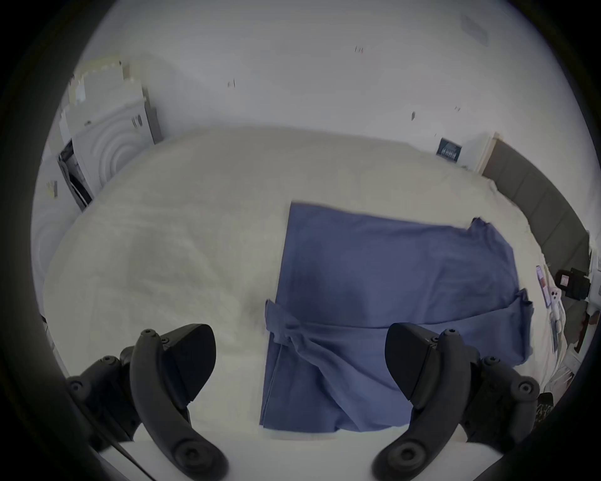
camera-to-spot at pixel (413,125) distance ... 27.6 inches
the spot at pixel (204,317) depth from viewpoint ... 7.7 inches
depth reading for the spot at pixel (257,376) ... 6.2 inches
distance from camera to the spot at pixel (167,274) ... 9.0 inches
